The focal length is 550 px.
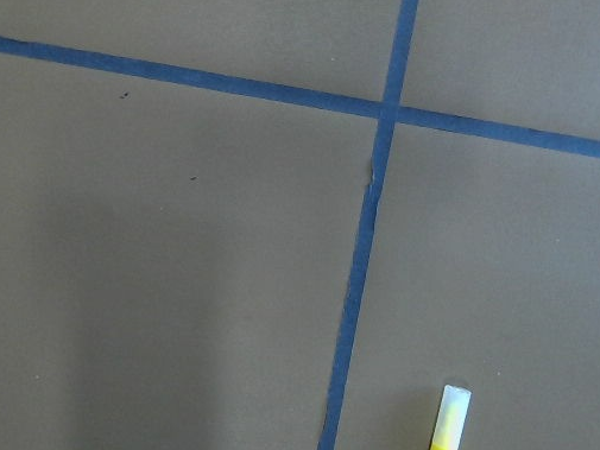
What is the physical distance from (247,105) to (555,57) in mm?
187

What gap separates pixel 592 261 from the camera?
13.51 inches

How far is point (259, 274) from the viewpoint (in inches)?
13.24

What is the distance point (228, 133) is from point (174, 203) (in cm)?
5.4

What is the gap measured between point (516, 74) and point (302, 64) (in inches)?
5.08

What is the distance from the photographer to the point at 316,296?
338 mm

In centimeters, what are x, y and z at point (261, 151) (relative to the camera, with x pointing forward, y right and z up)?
(33.5, -2.3, 4.5)

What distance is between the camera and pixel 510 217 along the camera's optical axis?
34.1cm

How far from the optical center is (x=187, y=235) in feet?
1.10

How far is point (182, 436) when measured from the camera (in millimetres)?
336

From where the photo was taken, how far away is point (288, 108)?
335 mm

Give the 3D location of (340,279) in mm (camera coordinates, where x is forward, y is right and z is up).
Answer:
(338, 25, -34)

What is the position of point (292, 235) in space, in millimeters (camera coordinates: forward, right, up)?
(337, -4, -7)

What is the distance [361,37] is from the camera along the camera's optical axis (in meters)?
0.34

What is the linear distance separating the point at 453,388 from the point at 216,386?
0.15 m

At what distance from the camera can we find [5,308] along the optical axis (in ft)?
1.08

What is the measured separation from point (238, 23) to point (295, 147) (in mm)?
82

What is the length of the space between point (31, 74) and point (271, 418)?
0.844 ft
